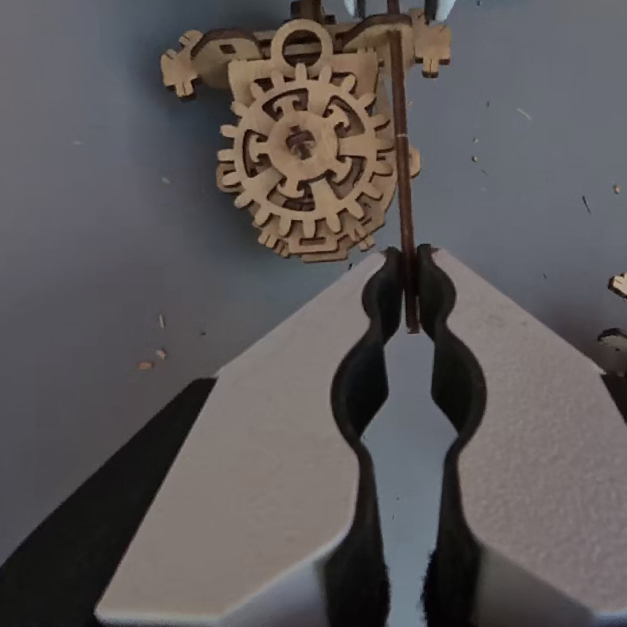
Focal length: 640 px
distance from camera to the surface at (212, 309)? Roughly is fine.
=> Depth: 18 centimetres.
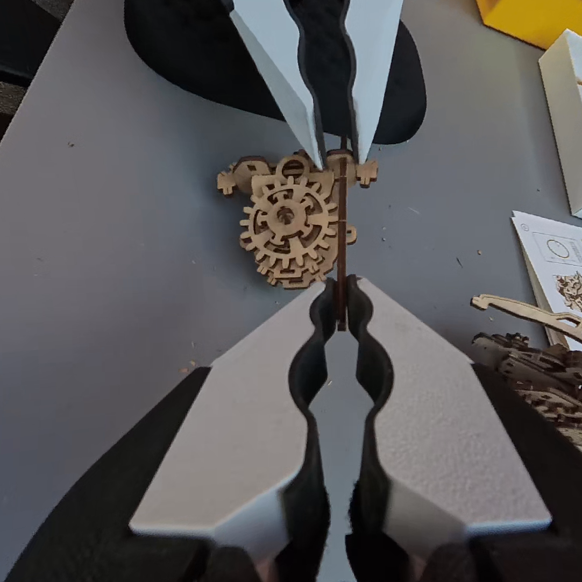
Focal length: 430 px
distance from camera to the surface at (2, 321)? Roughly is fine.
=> Depth: 17 centimetres.
